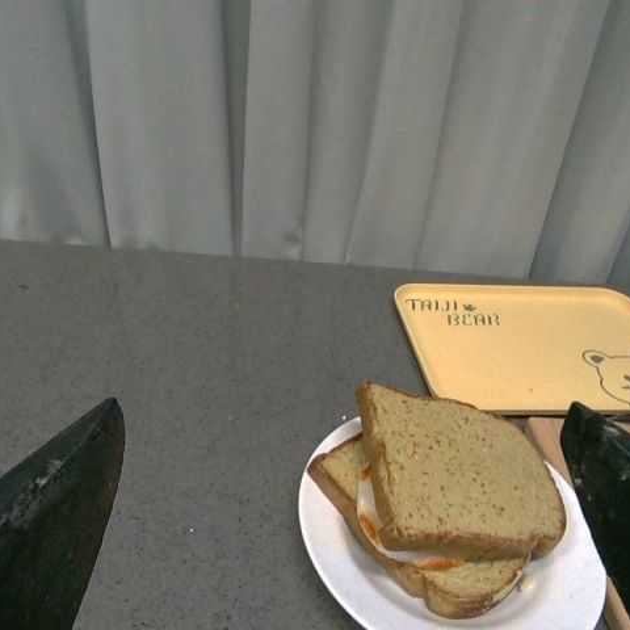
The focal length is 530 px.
Relative to the jaws, the side-to-side position of the plate near [365, 591] is 0.035m right.
The fingertips would draw level with the plate near [365, 591] after a forward move of 0.114m.
In image space, the end effector points at the plate near [365, 591] after moving down.
